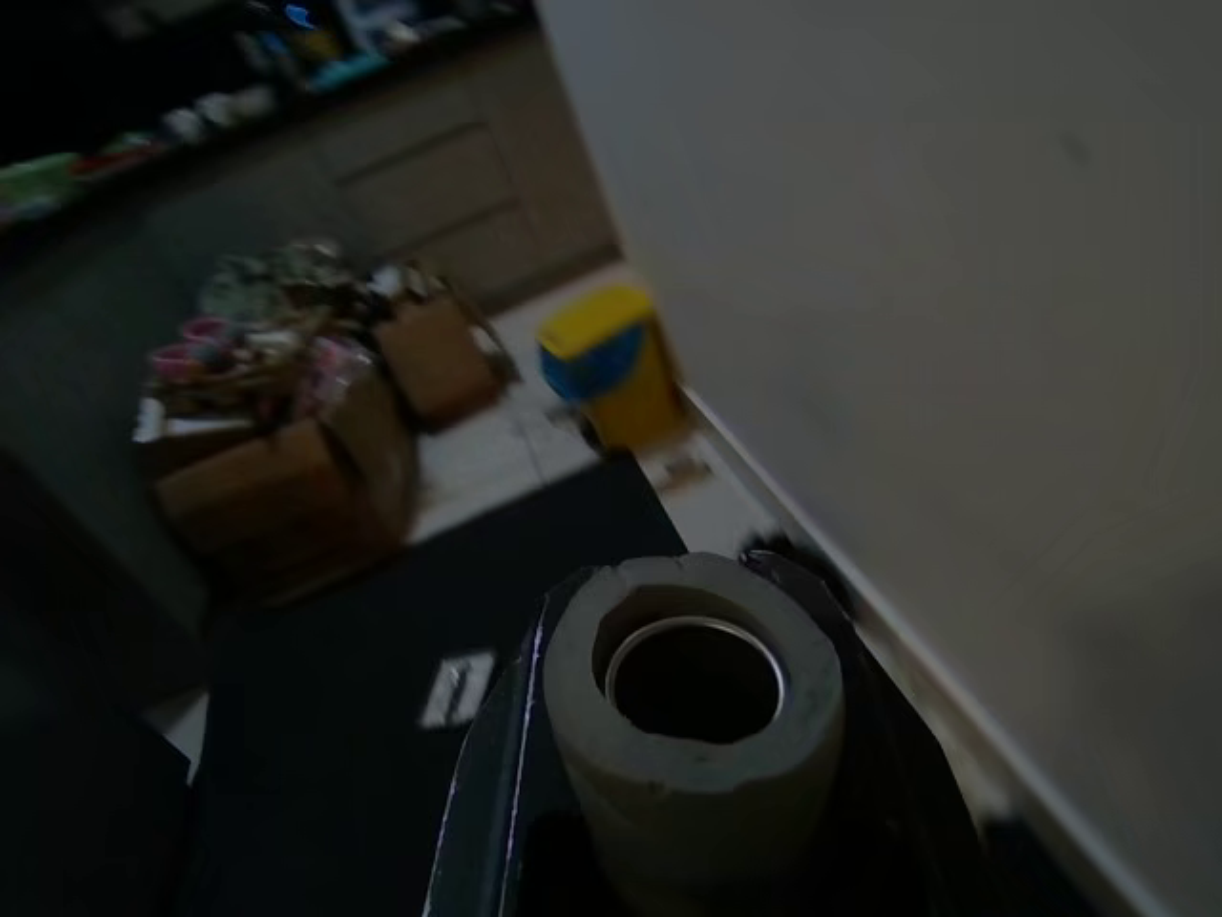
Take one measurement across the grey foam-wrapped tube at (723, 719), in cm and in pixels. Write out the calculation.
Actual span ≈ 2.4 cm
Edge pixels: (567, 772), (840, 680)
Span in the image = sqrt((840 - 567)^2 + (772 - 680)^2) = 288 px
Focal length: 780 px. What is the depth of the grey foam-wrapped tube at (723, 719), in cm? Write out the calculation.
Depth = focal length * actual span / span in the image = 780 * 2.4 / 288 = 6.5 cm
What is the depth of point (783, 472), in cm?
120.4
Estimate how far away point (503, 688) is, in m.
0.072
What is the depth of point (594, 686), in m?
0.065
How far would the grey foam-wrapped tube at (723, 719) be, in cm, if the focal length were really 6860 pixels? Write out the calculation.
Depth = focal length * actual span / span in the image = 6860 * 2.4 / 288 = 57.2 cm
